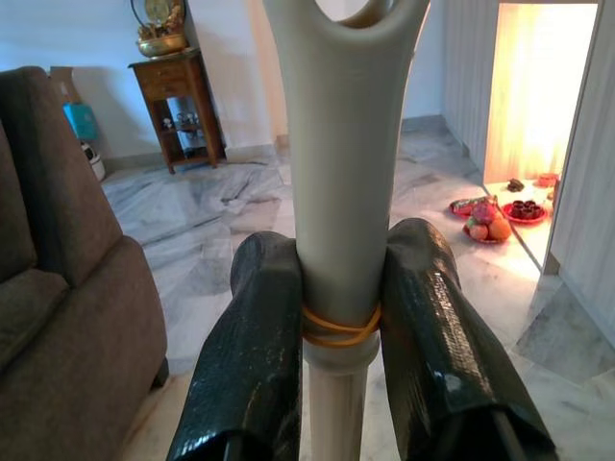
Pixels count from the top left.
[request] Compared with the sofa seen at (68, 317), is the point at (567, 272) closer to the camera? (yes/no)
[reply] no
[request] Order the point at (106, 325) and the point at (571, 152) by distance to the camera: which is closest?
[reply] the point at (106, 325)
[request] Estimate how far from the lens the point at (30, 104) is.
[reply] 81.0 centimetres
